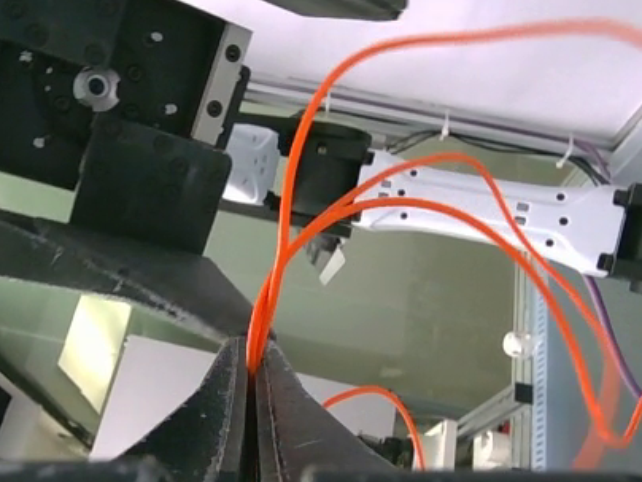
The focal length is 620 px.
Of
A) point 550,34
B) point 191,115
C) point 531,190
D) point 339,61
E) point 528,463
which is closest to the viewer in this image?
point 191,115

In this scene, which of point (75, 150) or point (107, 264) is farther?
point (75, 150)

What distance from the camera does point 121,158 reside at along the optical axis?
211 millimetres

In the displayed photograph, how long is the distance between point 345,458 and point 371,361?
95.32 inches

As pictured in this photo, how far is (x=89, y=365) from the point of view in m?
3.087

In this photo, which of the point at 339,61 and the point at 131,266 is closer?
the point at 131,266

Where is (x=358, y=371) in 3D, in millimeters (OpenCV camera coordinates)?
(149, 538, 2566)

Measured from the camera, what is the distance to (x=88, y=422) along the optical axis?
400.4cm

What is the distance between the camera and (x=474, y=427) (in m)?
1.069

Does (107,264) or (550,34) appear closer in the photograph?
(107,264)

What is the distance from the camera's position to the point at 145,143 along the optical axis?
213 millimetres

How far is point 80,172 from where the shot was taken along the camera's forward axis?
211 millimetres

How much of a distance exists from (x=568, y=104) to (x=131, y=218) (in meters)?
0.727

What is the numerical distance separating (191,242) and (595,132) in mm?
758

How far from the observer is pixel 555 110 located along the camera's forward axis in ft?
2.722

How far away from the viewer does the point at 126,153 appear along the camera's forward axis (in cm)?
21.1

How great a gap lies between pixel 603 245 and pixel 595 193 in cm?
3.8

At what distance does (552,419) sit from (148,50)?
2.537 feet

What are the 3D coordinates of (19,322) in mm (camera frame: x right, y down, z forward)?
(-1416, 379, 2777)

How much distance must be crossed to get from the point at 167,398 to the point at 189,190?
2.133 meters

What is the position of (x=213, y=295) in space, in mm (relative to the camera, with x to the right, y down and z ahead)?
(-31, 16, 176)

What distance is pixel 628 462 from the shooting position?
2.124 feet

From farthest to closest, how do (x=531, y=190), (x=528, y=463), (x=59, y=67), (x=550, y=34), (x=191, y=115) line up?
(x=528, y=463)
(x=550, y=34)
(x=531, y=190)
(x=191, y=115)
(x=59, y=67)
